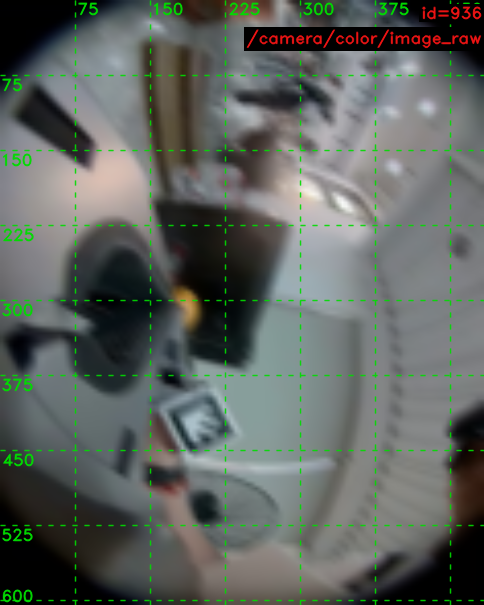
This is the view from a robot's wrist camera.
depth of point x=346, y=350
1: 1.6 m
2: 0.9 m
1: 1.6 m
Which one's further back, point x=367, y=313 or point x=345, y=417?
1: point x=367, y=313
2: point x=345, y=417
1: point x=367, y=313
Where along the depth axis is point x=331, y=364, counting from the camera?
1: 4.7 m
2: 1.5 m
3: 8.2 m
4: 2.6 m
2: 1.5 m
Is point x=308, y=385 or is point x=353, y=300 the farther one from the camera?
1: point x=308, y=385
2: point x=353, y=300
2: point x=353, y=300
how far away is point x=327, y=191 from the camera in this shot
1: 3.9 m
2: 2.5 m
1: 3.9 m
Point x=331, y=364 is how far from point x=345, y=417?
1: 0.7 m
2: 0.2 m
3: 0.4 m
1: 0.7 m
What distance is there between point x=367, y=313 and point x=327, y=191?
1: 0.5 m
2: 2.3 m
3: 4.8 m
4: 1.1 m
3: 4.8 m
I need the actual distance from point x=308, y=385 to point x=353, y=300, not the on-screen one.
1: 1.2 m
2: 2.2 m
1: 1.2 m
